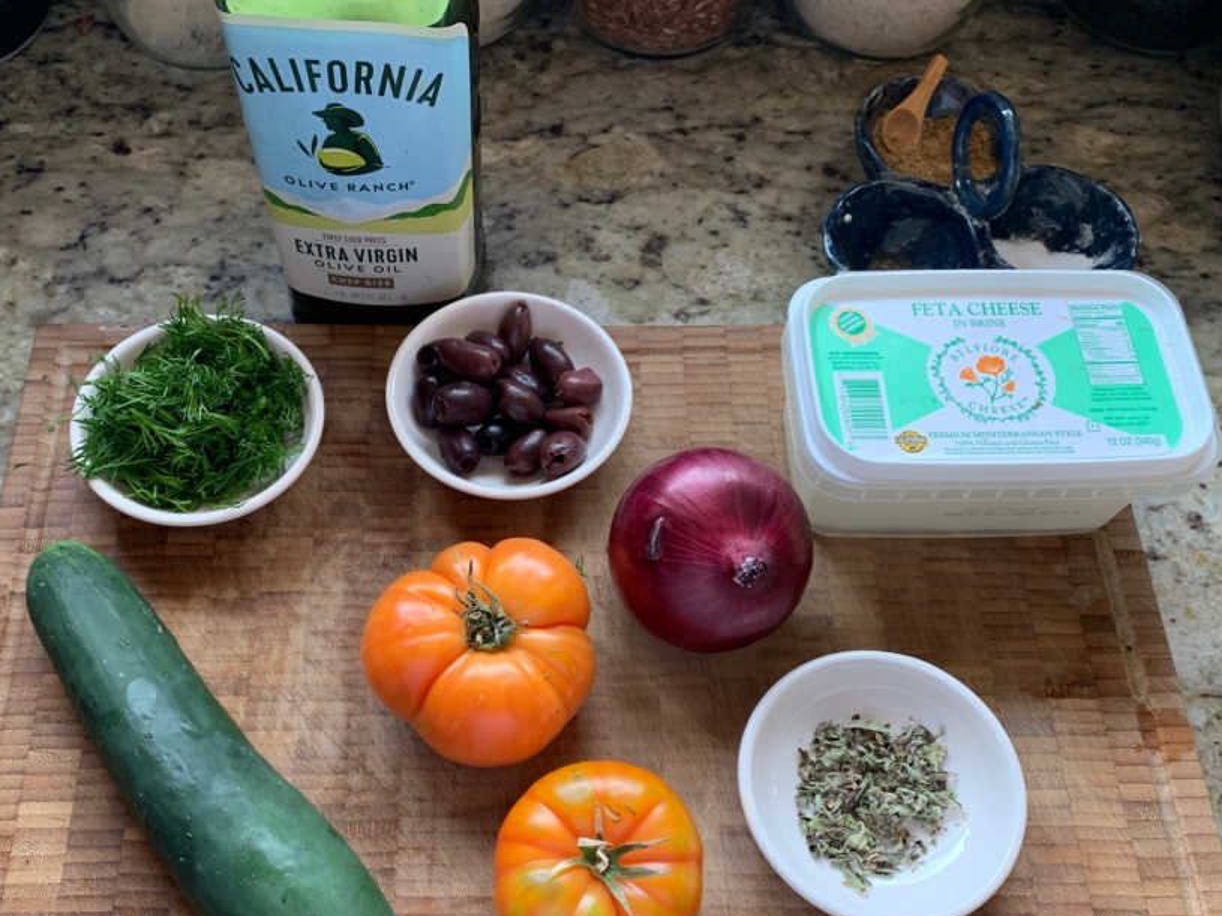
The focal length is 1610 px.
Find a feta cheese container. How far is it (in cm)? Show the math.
Pixel: (991, 401)
Edges: (789, 404), (1209, 398)
Span in pixels = √((1209 - 789)² + (404 - 398)²) = 420 px
Actual span ≈ 15.3 cm
Depth = focal length × actual span / span in pixels = 1610 × 15.3 / 420 = 58.6 cm
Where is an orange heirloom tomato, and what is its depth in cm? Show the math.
Pixel: (483, 649)
Edges: (378, 696), (588, 603)
Span in pixels = √((588 - 378)² + (696 - 603)²) = 230 px
Actual span ≈ 7.7 cm
Depth = focal length × actual span / span in pixels = 1610 × 7.7 / 230 = 53.9 cm
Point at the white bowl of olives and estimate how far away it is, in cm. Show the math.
Pixel: (509, 396)
Edges: (386, 393), (628, 399)
Span in pixels = √((628 - 386)² + (399 - 393)²) = 242 px
Actual span ≈ 9.2 cm
Depth = focal length × actual span / span in pixels = 1610 × 9.2 / 242 = 61.2 cm
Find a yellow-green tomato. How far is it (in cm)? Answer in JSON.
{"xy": [597, 871], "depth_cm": 50.6}
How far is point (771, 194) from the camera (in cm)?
72.9
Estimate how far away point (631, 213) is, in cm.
72.2
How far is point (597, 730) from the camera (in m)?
0.582
